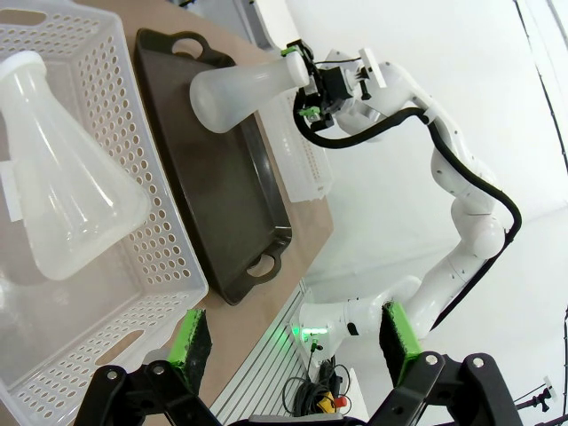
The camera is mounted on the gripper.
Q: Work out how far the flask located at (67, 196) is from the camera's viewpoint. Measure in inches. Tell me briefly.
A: Somewhere near 7.1 inches.
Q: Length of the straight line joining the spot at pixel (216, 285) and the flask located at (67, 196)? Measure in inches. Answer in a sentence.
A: The distance is about 9.7 inches.
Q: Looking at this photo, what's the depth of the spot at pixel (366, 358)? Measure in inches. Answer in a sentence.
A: I'd estimate 65.2 inches.
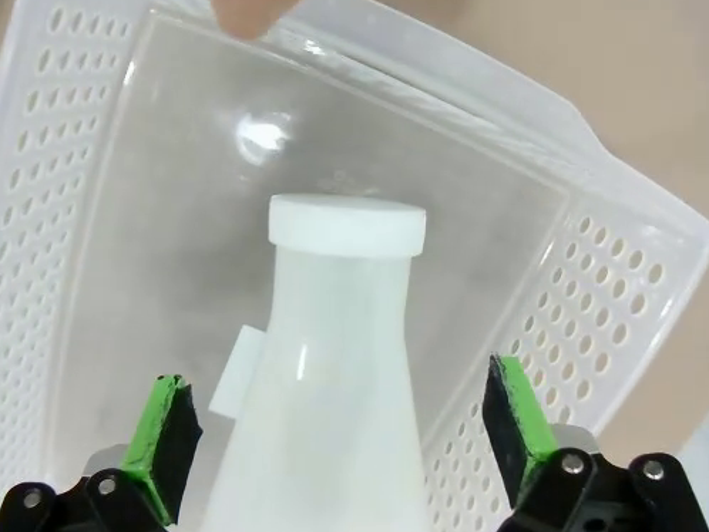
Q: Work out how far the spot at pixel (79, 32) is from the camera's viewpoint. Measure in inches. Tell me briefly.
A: Somewhere near 4.8 inches.
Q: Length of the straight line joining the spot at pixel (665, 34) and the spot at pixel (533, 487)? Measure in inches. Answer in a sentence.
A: The distance is about 7.8 inches.
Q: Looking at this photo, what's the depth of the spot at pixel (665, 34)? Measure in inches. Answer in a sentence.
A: I'd estimate 7.1 inches.
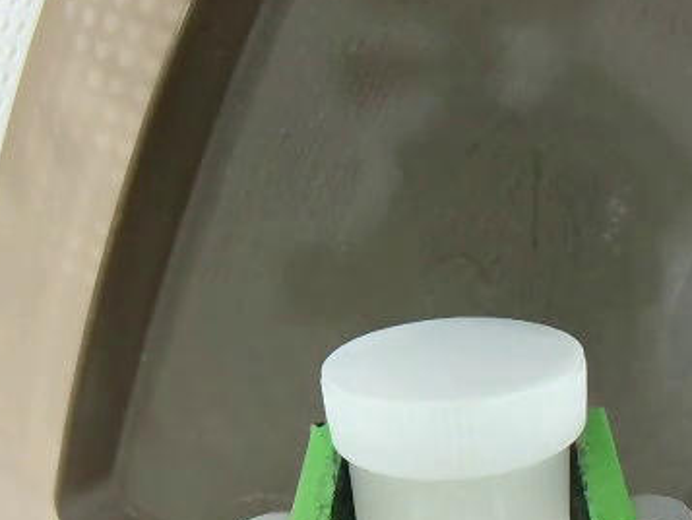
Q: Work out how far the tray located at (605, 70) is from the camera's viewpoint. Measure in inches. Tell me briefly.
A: Somewhere near 9.3 inches.
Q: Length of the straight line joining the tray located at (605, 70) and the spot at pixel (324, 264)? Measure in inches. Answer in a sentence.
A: The distance is about 5.1 inches.
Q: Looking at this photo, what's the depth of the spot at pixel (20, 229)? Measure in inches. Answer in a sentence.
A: I'd estimate 12.2 inches.
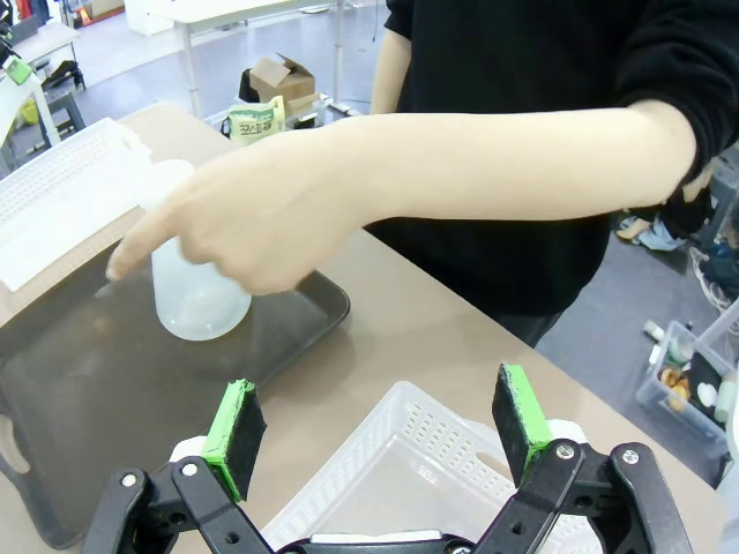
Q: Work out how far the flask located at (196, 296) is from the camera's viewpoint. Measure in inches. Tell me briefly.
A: Somewhere near 14.2 inches.
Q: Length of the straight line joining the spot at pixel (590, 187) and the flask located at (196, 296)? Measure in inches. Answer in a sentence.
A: The distance is about 13.0 inches.
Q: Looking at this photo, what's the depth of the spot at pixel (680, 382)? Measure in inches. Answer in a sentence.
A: I'd estimate 45.7 inches.
